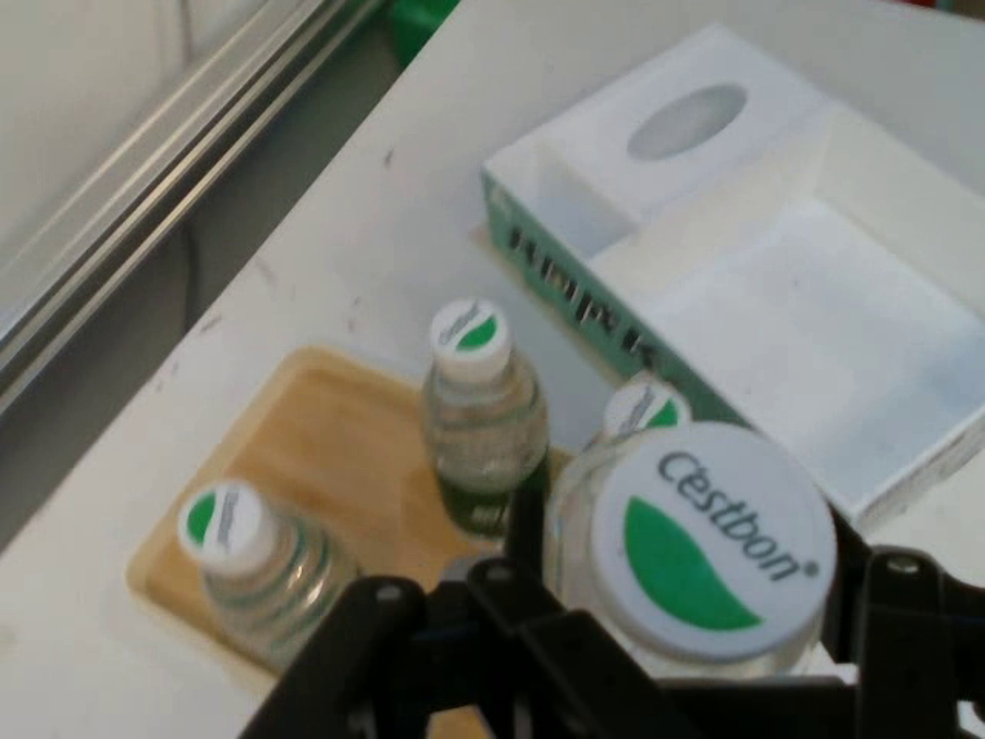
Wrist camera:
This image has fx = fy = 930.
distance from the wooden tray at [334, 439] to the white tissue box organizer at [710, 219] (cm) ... 26.9
